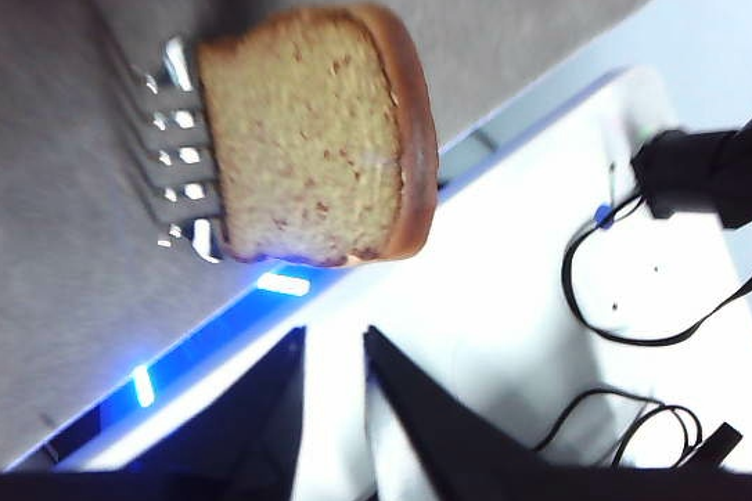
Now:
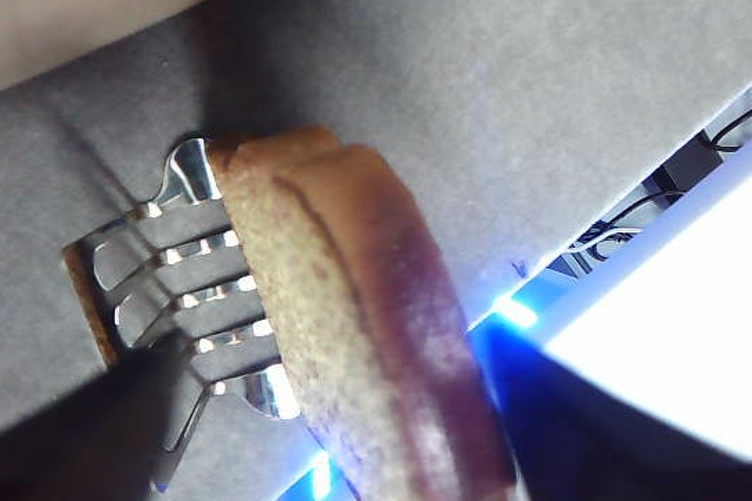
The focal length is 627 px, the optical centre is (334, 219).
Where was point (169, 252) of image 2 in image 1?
[157, 115]
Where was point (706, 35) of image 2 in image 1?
[499, 58]
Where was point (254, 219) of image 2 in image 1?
[260, 71]
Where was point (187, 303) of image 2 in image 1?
[161, 156]
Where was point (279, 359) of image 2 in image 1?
[220, 214]
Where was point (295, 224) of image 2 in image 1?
[328, 38]
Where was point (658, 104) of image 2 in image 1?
[471, 93]
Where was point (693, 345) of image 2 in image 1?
[479, 257]
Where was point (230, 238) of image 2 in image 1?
[199, 118]
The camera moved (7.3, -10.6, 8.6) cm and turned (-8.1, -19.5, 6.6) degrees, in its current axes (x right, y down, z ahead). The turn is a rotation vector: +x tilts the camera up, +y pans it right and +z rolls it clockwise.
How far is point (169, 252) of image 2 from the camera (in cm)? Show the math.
Match in image 1: (157, 115)
Lens distortion: small
Without the rotation = (157, 115) rotated by (8.1, 19.5, -6.6) degrees = (357, 35)
Disparity in y = 35 - 252 = -217 px
Pixels from centre = 35 - 219 = -184 px
Depth = (focal length * move down - pixels from centre * move ahead) / disparity = (627 * (-10.6) - (-184) * 8.6) / (-217) = (-6646.2 - (-1582.4)) / (-217) = -5063.8 / (-217) = 23.3 cm
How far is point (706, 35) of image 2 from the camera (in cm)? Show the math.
Match in image 1: (499, 58)
Lens distortion: small
Without the rotation = (499, 58) rotated by (8.1, 19.5, -6.6) degrees = (747, -115)
Disparity in y = -115 - 35 = -150 px
Pixels from centre = -115 - 219 = -334 px
Depth = (focal length * move down - pixels from centre * move ahead) / disparity = (627 * (-10.6) - (-334) * 8.6) / (-150) = (-6646.2 - (-2872.4)) / (-150) = -3773.8 / (-150) = 25.2 cm
